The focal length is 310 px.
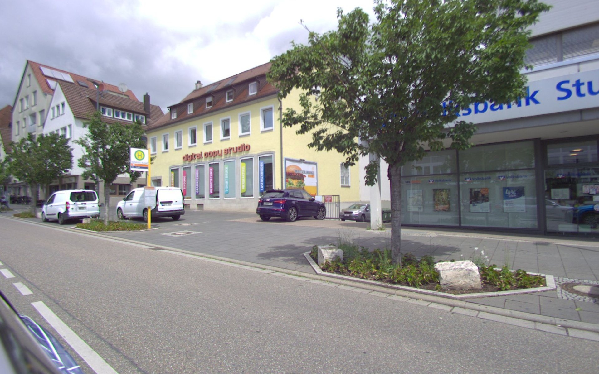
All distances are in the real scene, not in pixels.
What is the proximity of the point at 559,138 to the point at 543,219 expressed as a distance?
2.58 meters

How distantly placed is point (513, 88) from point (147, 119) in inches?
1564

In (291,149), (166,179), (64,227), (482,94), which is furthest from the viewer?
(166,179)

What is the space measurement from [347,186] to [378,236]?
55.6 feet

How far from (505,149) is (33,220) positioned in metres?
23.8

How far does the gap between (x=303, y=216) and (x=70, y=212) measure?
38.1 ft

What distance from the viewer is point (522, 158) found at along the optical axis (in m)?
10.4

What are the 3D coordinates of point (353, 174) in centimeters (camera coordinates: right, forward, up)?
(520, 2761, 103)

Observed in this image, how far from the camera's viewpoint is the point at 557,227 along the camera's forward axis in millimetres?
10339

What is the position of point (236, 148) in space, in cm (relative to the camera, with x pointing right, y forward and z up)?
(-415, 2222, 257)

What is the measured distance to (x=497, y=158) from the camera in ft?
35.4

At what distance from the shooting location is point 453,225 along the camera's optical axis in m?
11.4

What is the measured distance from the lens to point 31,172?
69.5 ft

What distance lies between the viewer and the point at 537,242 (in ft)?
26.0

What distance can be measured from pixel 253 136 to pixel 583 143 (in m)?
16.8

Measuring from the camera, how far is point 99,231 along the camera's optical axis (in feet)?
41.5

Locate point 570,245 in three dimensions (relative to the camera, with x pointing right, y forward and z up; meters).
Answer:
(6.64, 7.49, -1.39)

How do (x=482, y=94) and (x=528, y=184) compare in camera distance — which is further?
(x=528, y=184)

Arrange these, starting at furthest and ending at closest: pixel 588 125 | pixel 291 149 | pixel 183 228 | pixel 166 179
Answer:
pixel 166 179 → pixel 291 149 → pixel 183 228 → pixel 588 125

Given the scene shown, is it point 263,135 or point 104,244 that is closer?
point 104,244

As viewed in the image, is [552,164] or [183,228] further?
[183,228]

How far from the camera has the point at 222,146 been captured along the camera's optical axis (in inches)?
919

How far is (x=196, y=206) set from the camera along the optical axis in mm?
25050
